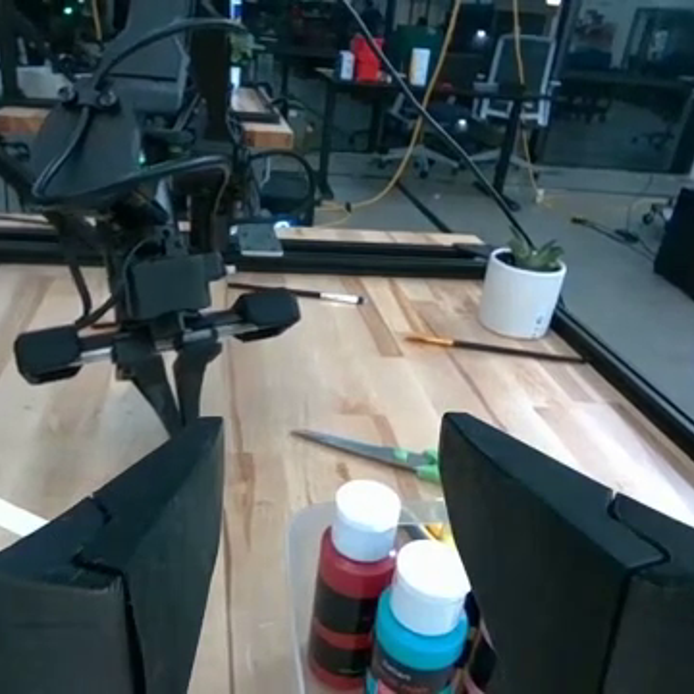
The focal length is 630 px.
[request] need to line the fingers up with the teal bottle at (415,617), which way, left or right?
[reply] Right.
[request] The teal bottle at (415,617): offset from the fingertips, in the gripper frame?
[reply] 0.036 m to the right, then 0.119 m down, then 0.083 m forward.
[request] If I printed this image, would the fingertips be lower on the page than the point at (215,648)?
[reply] No.
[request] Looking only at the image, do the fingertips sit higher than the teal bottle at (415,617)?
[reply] Yes.
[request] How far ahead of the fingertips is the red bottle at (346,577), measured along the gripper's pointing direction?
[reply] 0.106 m.
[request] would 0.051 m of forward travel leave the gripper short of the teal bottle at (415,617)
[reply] Yes.
